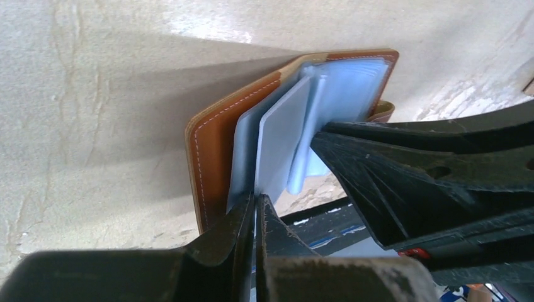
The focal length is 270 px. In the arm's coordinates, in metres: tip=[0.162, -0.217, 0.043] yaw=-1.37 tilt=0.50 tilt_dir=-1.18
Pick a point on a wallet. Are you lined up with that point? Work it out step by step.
Wallet: pixel (250, 154)
Where the gripper would land: (230, 156)
Gap right in the picture ≈ -0.002 m
Gap up in the picture ≈ 0.034 m
Picture right, in the arm's axes = (cos(yaw), sin(yaw)) = (cos(-1.37), sin(-1.37)) = (0.199, -0.980)
Picture up, in the arm's axes = (-sin(yaw), cos(yaw)) = (0.980, 0.199)
Move = gap right × picture right + gap up × picture up = -0.002 × (0.199, -0.980) + 0.034 × (0.980, 0.199) = (0.033, 0.009) m
New position = tip + move = (0.162, -0.217) + (0.033, 0.009) = (0.195, -0.208) m
Distance to move = √(0.033² + 0.009²) = 0.034 m
Lined up (within 0.02 m)? 0.034 ≥ 0.02, so no
